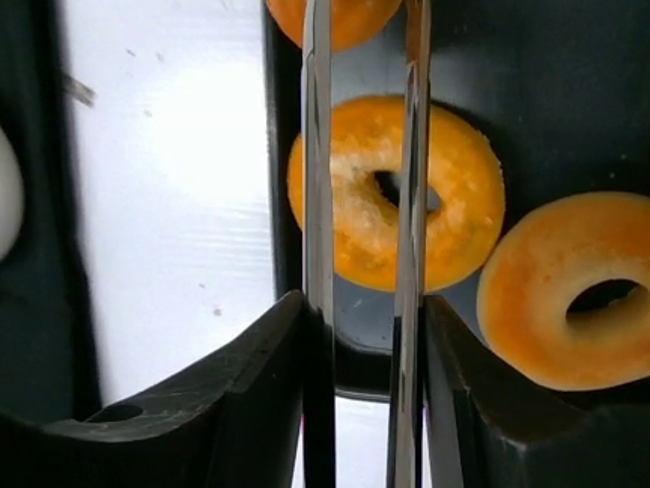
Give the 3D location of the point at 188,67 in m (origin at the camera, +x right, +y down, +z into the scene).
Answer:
(-0.069, -0.091, 0.308)

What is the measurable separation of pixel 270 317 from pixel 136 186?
0.760 ft

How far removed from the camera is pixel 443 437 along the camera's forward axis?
9.7cm

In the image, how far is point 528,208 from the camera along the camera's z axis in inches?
10.37

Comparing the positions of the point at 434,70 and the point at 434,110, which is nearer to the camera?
the point at 434,110

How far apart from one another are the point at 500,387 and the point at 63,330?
1.060ft

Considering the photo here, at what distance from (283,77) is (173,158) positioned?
0.279 ft

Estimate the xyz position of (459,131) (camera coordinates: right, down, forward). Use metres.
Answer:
(0.055, -0.046, 0.238)

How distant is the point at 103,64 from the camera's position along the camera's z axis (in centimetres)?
32.5

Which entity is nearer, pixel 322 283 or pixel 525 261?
pixel 322 283

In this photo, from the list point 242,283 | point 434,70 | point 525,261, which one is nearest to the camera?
point 525,261

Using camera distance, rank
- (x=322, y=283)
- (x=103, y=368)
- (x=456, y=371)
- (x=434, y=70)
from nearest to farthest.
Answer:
(x=456, y=371) → (x=322, y=283) → (x=434, y=70) → (x=103, y=368)

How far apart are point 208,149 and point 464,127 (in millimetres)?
140

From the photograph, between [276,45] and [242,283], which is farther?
[242,283]

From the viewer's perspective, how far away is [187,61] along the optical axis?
0.308 m

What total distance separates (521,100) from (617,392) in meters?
0.141

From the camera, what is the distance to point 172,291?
13.47 inches

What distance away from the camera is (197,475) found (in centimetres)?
7.0

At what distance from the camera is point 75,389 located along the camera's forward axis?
0.363 meters

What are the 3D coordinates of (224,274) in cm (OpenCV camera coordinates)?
(-5.3, 1.7, 32.8)

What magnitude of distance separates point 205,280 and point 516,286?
173 millimetres

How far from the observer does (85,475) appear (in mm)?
49

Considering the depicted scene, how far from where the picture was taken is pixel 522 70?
251mm
